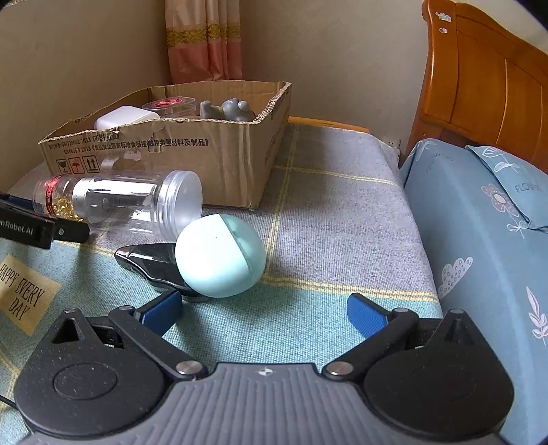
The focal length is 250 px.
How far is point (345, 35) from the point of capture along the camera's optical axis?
2.366 feet

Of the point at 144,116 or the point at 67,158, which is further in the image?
the point at 144,116

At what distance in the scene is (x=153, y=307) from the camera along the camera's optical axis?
3.96 inches

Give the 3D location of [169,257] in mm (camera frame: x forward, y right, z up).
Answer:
(159, -62, -15)

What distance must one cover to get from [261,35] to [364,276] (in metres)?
1.031

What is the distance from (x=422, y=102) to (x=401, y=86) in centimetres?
16.3

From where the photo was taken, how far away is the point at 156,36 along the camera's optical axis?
56.6cm

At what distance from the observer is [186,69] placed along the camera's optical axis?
0.653 m

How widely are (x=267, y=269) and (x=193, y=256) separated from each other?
56 millimetres

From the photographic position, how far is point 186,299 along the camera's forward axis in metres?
0.148

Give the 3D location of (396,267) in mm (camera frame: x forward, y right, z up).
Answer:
(173, 99, -24)

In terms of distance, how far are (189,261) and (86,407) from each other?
4.02 inches

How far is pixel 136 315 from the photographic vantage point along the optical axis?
89 millimetres

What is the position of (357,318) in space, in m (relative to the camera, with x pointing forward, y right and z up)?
(0.119, 0.047, -0.043)

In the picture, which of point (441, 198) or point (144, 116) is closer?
point (144, 116)

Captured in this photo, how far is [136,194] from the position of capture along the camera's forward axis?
0.165 m

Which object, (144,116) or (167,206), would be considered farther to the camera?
(144,116)

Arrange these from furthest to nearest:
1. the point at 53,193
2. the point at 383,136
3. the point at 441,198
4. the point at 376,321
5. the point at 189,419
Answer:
1. the point at 383,136
2. the point at 441,198
3. the point at 53,193
4. the point at 376,321
5. the point at 189,419

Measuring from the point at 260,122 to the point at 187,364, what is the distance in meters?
0.152

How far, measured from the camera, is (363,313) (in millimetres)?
112

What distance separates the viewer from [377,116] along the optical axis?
0.915 m

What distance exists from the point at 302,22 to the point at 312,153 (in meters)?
0.834

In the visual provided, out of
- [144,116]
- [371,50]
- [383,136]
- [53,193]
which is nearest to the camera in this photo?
[53,193]
